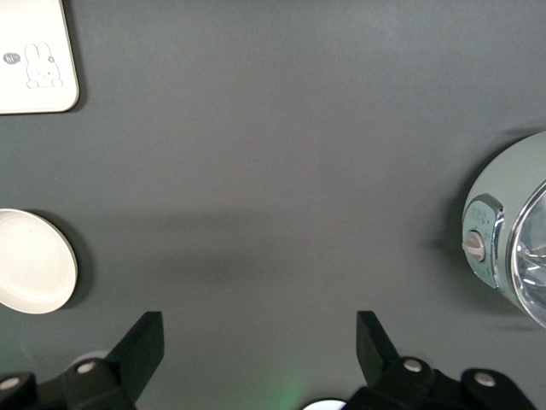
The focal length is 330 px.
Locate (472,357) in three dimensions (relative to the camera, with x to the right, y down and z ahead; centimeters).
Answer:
(33.8, 26.0, 56.2)

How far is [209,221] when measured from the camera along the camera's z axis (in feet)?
1.78

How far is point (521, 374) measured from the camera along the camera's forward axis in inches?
22.09

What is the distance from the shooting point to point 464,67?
44.3cm

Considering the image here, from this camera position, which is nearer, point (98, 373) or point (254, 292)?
point (98, 373)

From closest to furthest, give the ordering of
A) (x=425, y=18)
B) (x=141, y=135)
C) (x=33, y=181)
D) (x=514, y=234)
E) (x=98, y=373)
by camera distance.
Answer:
(x=98, y=373), (x=514, y=234), (x=425, y=18), (x=141, y=135), (x=33, y=181)

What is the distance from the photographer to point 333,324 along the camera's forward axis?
0.57m

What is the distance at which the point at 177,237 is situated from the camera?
1.821ft

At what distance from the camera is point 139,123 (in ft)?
1.67

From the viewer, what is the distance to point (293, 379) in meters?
0.61

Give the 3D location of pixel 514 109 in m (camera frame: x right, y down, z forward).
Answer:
(0.330, -0.133, 0.450)

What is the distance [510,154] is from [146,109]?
51.8cm

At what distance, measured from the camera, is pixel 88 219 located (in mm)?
563

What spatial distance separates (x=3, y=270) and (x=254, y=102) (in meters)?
0.55

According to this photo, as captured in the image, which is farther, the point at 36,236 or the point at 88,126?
the point at 36,236

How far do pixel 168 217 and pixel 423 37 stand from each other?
18.14 inches

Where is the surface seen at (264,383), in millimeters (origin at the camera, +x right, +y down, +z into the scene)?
(-20, 337, 622)

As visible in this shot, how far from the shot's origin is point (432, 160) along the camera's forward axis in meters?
0.48

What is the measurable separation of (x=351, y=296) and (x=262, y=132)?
306 mm

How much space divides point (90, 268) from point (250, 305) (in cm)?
29.7

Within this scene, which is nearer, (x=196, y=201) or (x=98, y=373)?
(x=98, y=373)

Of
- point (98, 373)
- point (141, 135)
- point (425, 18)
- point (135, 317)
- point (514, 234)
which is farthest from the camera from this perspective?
point (135, 317)

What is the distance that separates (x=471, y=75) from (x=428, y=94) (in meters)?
0.06
